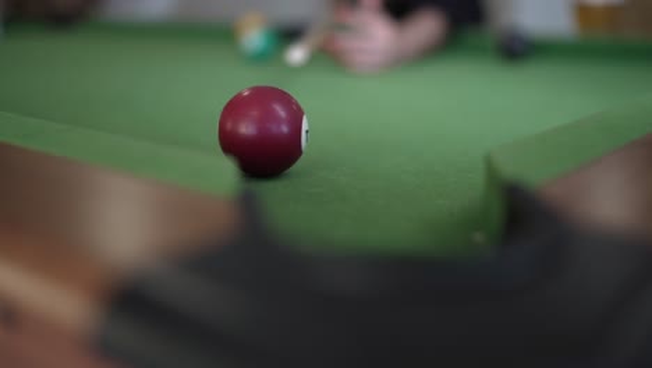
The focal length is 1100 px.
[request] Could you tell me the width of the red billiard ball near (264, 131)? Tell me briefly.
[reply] That'd be about 0.057 m.
